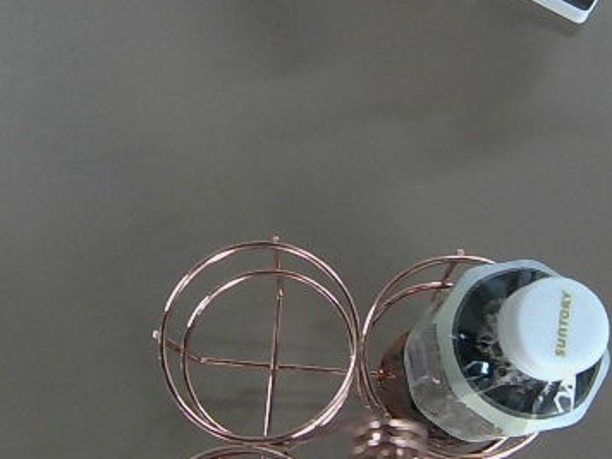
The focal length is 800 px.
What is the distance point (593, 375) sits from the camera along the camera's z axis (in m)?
0.31

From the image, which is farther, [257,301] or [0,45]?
[0,45]

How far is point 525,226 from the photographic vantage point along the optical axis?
485 millimetres

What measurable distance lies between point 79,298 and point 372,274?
178mm

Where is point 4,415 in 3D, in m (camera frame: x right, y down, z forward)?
(-0.177, 0.109, 0.479)

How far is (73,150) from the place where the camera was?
1.687 ft

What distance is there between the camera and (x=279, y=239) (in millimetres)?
493

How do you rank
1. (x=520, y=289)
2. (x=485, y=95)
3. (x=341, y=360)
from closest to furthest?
1. (x=520, y=289)
2. (x=341, y=360)
3. (x=485, y=95)

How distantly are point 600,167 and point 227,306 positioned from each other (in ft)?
0.80

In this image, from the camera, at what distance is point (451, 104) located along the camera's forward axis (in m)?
0.51

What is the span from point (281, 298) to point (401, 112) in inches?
5.52

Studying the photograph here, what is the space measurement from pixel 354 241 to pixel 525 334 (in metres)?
0.20

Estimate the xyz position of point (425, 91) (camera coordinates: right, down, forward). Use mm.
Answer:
(77, -88, 509)

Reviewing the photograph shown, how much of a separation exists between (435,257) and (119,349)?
0.647 feet

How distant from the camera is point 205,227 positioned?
1.633ft

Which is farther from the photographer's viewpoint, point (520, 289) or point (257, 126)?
point (257, 126)

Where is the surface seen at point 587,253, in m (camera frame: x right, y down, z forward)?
(0.168, 0.014, 0.479)

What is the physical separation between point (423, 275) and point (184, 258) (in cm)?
14.6

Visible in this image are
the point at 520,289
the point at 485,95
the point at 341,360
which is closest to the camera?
the point at 520,289

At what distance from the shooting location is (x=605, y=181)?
1.601 feet

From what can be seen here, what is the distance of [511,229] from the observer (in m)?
0.48

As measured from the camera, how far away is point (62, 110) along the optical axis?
52.1 centimetres

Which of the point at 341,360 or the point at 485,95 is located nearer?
the point at 341,360
